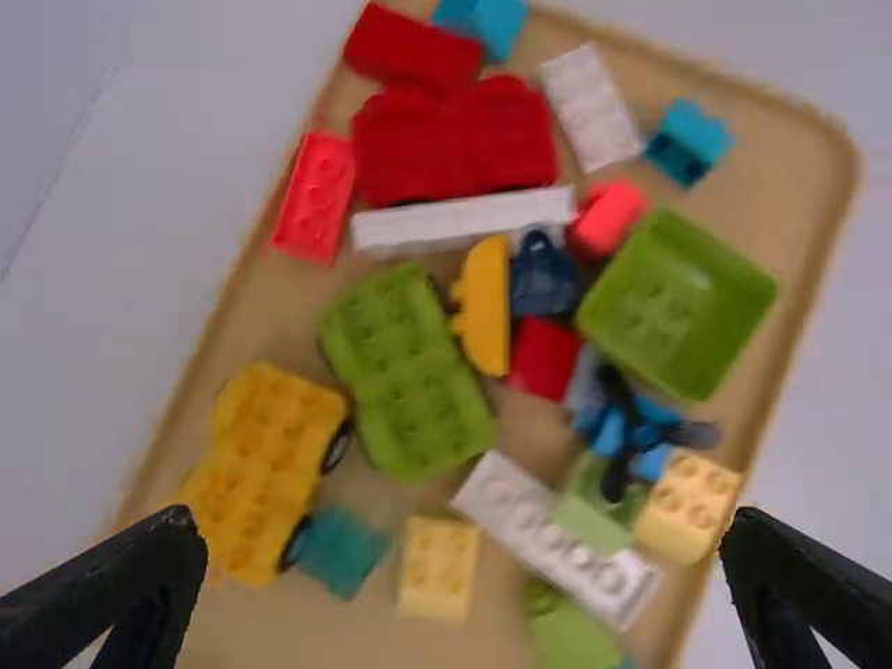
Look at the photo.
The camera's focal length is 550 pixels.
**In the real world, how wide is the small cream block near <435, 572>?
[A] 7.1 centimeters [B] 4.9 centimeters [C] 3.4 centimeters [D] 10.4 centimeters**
C

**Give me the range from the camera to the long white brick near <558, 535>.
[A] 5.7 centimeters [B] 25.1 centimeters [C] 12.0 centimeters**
B

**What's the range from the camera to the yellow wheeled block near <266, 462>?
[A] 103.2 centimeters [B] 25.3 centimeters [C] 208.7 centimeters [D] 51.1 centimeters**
B

